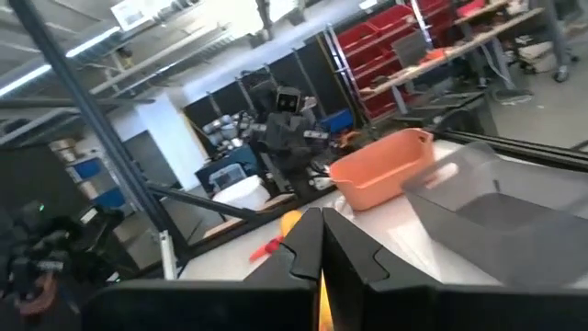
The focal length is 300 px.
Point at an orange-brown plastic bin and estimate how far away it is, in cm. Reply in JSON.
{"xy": [370, 173], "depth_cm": 68.1}
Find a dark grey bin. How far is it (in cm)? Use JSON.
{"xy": [501, 208], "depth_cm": 40.0}
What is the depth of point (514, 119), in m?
2.549
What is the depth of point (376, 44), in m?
3.499
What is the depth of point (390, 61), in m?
3.473
